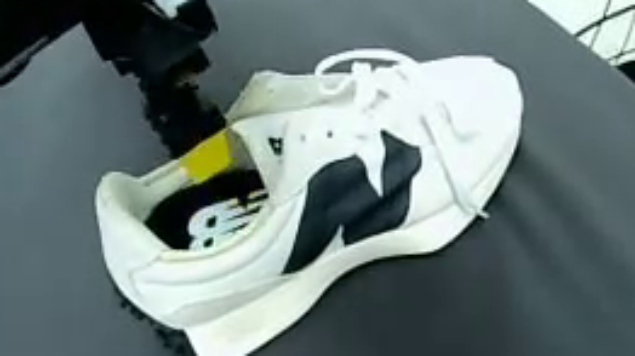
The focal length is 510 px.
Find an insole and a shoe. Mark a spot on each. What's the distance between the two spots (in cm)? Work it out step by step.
Insole: at (202, 216), depth ≈ 25.9 cm
Shoe: at (362, 163), depth ≈ 26.2 cm
Offset across the image ≈ 8.9 cm
Depth offset = 26.2 − 25.9 = 0.3 cm
Total distance = √(offset across the image² + depth offset²) = √(8.9² + 0.3²) = 8.9 cm
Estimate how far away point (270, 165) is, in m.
0.240
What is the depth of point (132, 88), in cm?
45.5
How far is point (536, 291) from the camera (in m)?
0.301
